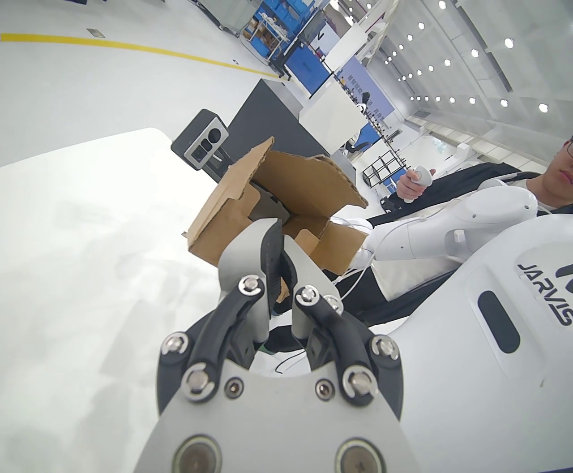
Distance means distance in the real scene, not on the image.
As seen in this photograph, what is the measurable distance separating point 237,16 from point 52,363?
640.1 cm

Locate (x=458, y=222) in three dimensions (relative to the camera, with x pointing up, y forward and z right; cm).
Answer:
(3.2, 38.2, 33.1)

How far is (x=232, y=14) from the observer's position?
4187mm

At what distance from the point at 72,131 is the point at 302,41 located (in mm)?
6387

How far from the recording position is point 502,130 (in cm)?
475.7

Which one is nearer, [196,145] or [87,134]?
[196,145]

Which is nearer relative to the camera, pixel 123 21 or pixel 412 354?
pixel 412 354

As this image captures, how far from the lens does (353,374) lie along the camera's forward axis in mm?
61

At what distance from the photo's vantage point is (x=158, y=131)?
0.682m

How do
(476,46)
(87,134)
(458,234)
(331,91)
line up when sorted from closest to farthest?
(458,234) → (331,91) → (87,134) → (476,46)

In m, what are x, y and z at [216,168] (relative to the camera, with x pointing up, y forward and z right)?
(0.103, 0.308, -0.091)

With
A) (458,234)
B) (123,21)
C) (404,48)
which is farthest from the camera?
(404,48)

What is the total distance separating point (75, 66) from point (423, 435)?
2.472 metres

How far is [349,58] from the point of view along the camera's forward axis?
5.625 metres

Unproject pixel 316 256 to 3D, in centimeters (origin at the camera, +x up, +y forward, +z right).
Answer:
(-1.4, 17.7, 3.0)

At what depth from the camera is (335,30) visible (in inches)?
216.32

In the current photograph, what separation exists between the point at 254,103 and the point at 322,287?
1.235 metres

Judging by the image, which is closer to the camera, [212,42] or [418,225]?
[418,225]

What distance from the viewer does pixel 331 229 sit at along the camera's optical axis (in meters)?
0.178

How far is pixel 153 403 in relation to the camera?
0.345 m

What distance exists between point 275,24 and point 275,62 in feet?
2.660

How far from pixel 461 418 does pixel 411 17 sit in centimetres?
824.7

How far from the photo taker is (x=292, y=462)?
0.045 meters
